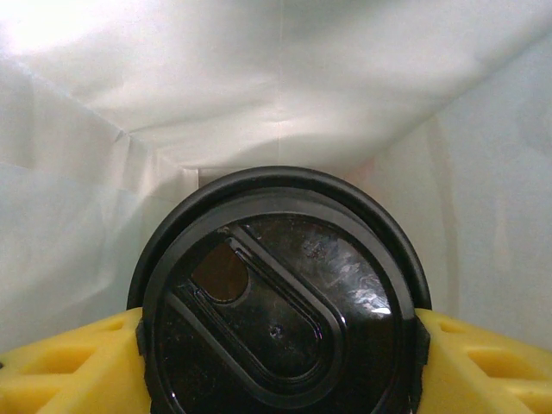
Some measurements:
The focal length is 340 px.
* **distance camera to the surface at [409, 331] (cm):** 8.3
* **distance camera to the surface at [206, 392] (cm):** 8.1
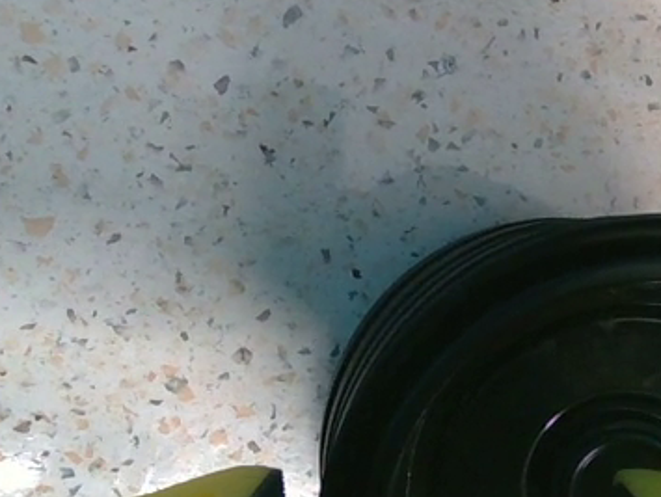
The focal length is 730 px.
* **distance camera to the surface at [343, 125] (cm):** 14.6
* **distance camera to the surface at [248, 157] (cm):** 14.5
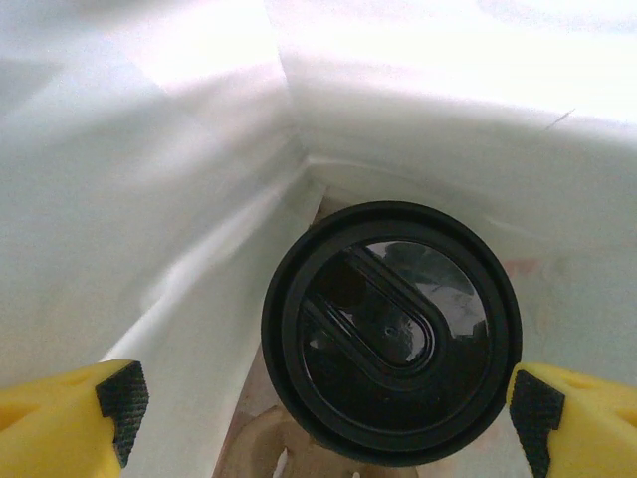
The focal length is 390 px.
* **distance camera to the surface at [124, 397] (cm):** 8.5
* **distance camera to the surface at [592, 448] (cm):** 6.4
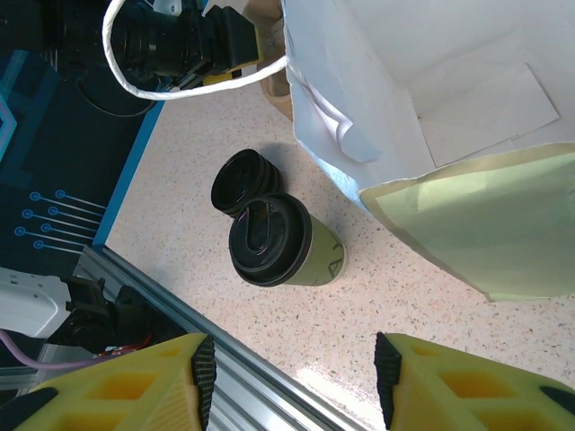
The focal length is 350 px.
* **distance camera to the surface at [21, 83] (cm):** 62.5
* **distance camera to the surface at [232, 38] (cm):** 33.8
